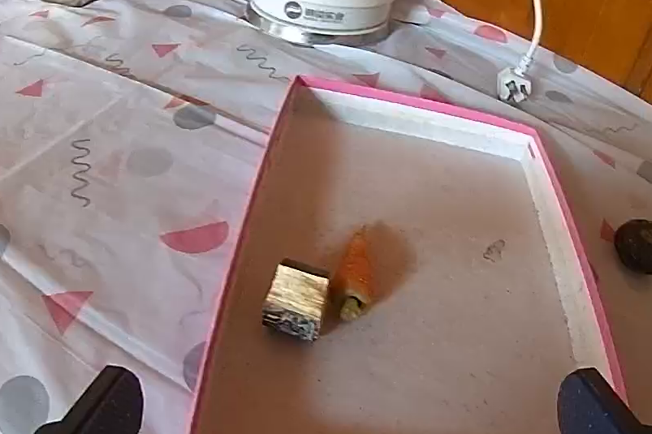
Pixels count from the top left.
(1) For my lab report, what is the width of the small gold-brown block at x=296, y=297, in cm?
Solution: 2.5 centimeters
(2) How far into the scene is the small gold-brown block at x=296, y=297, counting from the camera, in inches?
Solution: 8.2 inches
